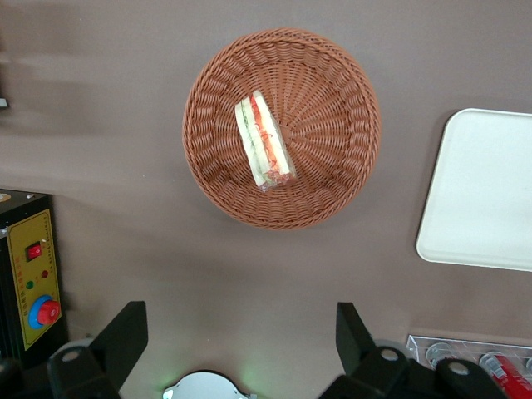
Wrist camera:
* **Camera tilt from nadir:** 17 deg
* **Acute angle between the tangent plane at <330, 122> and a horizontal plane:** 6 deg
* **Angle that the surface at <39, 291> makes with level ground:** 90 deg
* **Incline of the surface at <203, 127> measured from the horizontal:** 61 deg
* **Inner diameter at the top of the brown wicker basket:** 11 inches
